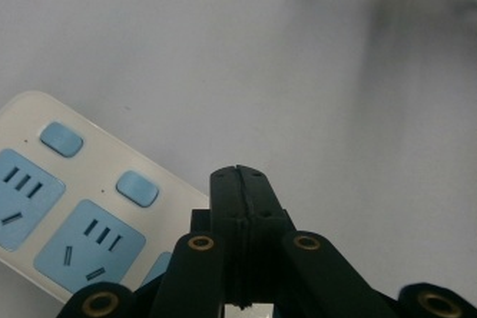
Operator: If a horizontal line swept up the image from its bottom edge, which would it touch first, the blue switch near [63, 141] or the power strip?
A: the blue switch B: the power strip
Robot: B
Operator: Which of the blue switch or the power strip sits with a smaller gap to the image's lower border?
A: the blue switch B: the power strip
Robot: B
